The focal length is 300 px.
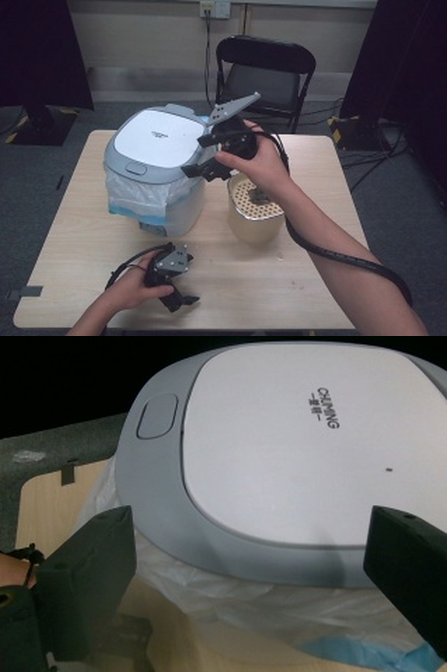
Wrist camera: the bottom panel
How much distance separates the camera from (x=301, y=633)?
14.0 cm

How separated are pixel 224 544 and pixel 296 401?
10.1 centimetres

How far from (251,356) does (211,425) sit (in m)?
0.08

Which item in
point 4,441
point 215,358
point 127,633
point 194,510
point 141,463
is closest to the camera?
point 194,510

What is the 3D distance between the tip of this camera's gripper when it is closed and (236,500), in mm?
21

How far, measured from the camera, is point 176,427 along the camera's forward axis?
16.4 cm

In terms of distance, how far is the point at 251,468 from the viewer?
14.3 cm

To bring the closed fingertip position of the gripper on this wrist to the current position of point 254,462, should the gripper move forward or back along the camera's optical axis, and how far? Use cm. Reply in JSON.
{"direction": "forward", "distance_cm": 3.2}

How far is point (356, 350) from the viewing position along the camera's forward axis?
8.43 inches

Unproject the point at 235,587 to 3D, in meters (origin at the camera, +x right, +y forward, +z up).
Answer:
(0.005, 0.126, -0.034)

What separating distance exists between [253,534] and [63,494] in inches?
17.05

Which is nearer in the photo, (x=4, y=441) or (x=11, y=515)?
(x=11, y=515)

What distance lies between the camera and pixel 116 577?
82 millimetres

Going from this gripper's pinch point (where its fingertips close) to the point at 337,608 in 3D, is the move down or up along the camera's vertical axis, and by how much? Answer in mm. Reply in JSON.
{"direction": "down", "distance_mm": 37}

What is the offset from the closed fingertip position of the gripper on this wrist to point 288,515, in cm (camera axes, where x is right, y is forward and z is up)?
(1.8, 1.4, 0.1)

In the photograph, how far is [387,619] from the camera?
0.432 ft

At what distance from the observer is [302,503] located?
0.13m

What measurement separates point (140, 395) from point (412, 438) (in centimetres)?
16.0

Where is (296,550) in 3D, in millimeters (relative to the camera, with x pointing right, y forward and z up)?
(29, 118, -18)

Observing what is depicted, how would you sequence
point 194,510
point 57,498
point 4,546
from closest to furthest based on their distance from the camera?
point 194,510 → point 57,498 → point 4,546

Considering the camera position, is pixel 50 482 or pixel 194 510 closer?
pixel 194 510

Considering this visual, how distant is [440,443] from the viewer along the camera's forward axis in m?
0.16

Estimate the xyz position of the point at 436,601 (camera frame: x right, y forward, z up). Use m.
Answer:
(0.049, 0.070, -0.022)

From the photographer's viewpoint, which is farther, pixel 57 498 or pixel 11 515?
pixel 11 515

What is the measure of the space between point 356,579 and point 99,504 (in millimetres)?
132

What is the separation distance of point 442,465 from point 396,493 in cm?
3.5

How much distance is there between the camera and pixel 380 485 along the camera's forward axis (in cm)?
13.7
